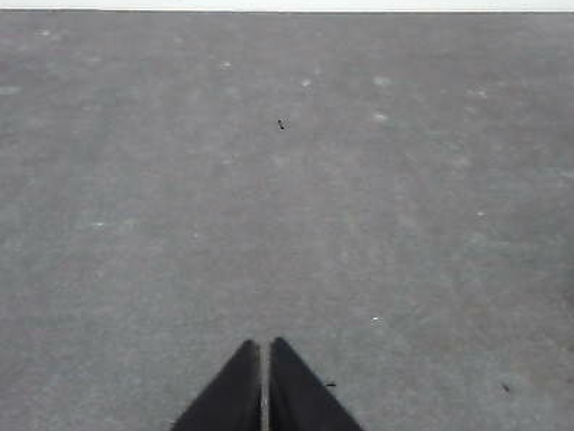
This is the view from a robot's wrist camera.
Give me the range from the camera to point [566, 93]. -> Close to 550mm.
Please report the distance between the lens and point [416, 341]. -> Around 301mm.
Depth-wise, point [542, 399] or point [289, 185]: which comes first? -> The closer one is point [542, 399].
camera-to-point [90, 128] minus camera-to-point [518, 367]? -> Close to 173mm.
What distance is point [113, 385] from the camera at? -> Roughly 272mm from the viewpoint.
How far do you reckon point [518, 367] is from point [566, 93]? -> Roughly 334mm.
